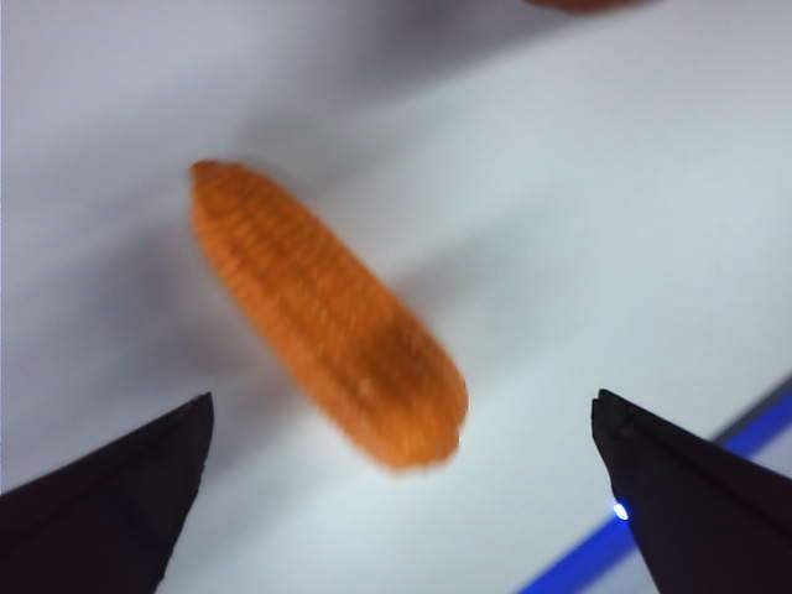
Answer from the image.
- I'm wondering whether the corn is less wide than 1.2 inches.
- No
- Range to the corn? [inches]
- ~7 inches
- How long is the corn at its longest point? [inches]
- ~5 inches
